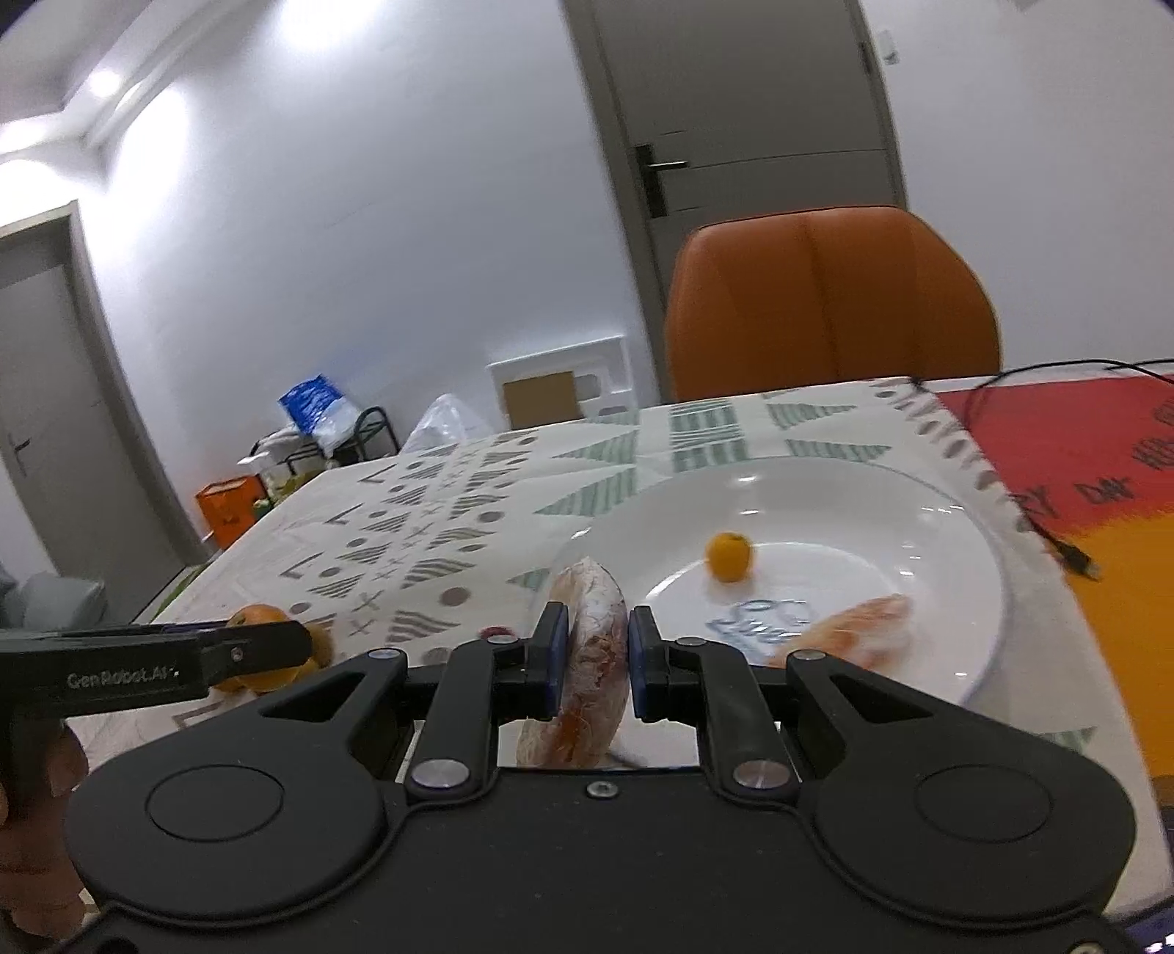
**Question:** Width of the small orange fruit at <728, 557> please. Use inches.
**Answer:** 1.0 inches

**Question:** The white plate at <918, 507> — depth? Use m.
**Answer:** 0.243 meters

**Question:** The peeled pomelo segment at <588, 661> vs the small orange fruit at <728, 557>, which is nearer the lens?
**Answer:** the peeled pomelo segment

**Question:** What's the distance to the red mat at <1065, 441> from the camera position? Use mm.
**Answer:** 310 millimeters

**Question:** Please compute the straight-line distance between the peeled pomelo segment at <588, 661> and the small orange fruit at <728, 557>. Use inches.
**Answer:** 6.6 inches

